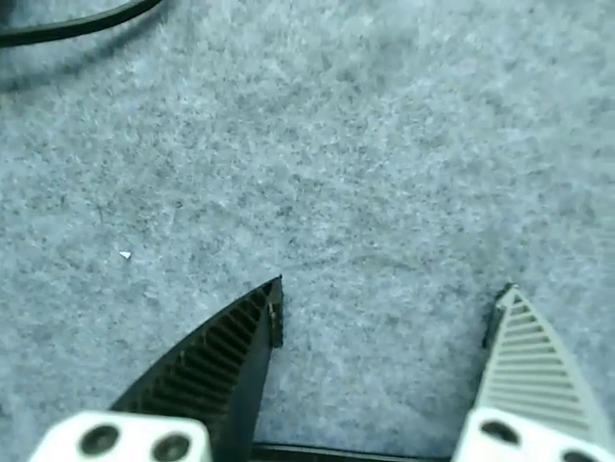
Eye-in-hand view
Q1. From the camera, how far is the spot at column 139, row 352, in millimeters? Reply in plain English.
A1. About 129 millimeters from the camera.

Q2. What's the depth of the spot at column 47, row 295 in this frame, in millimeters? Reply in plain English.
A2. Somewhere near 132 millimeters.

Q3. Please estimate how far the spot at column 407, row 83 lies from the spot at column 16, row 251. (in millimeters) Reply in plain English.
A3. They're about 124 millimeters apart.

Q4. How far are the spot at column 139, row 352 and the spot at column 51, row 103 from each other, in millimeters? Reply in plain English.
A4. It comes to 77 millimeters.

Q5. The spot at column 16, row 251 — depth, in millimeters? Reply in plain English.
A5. 132 millimeters or so.

